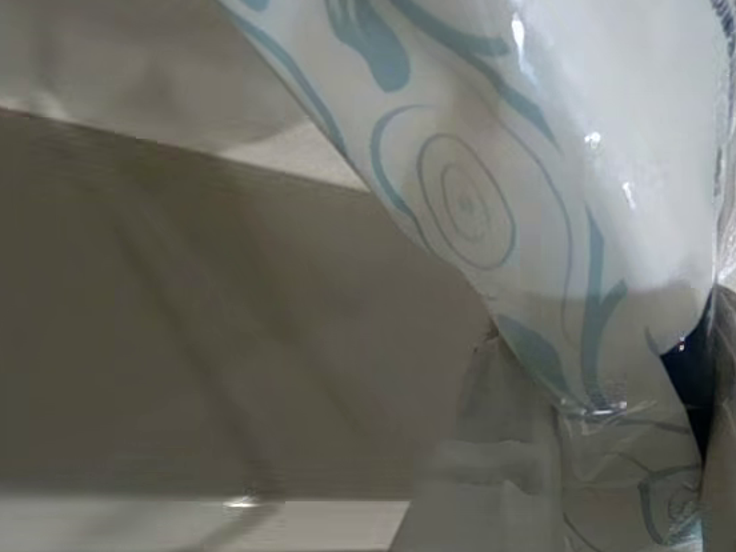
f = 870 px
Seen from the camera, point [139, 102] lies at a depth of 30.0 centimeters.
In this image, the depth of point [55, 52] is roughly 28.7 centimeters.
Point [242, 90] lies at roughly 30.4 centimeters from the camera.
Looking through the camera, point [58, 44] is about 28.6 centimeters away.
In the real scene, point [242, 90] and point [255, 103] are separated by 0.6 centimeters, point to point.
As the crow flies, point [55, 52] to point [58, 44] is 0.3 centimeters.
